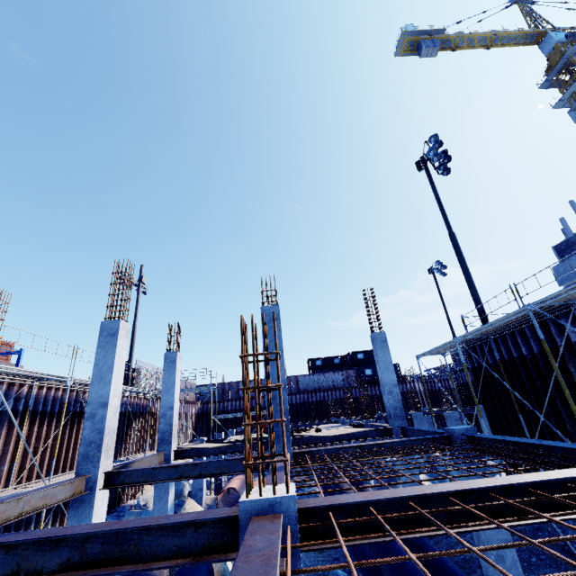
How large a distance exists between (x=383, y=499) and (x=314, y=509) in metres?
0.77

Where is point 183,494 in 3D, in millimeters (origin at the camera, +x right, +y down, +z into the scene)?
(-6149, 12114, 16891)

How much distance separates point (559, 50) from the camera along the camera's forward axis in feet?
138

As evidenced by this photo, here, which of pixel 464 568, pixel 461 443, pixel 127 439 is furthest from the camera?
pixel 127 439

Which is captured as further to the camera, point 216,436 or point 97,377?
point 216,436

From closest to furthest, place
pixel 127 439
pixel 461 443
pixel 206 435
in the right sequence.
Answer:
pixel 461 443, pixel 127 439, pixel 206 435

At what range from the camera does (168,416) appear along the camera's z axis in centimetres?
1251

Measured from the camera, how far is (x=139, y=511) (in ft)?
48.1

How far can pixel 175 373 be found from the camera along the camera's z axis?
13.2m

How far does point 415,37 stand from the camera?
141 ft

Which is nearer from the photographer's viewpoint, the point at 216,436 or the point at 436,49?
the point at 216,436

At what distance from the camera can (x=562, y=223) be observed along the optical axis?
185 feet

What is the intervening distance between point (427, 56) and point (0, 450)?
202ft

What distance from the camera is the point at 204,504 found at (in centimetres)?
1567

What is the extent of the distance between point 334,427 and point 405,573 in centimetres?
985

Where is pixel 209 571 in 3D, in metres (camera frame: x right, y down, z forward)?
(-1.95, 7.02, 7.12)

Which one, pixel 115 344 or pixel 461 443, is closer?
pixel 461 443

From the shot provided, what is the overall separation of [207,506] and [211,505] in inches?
45.9

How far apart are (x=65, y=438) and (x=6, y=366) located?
6.49 meters

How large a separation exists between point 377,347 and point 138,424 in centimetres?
1820

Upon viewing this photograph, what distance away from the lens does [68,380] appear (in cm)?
1234

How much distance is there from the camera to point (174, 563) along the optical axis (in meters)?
2.96

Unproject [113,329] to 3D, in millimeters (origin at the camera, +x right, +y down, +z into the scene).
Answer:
(-5395, 1296, 8922)
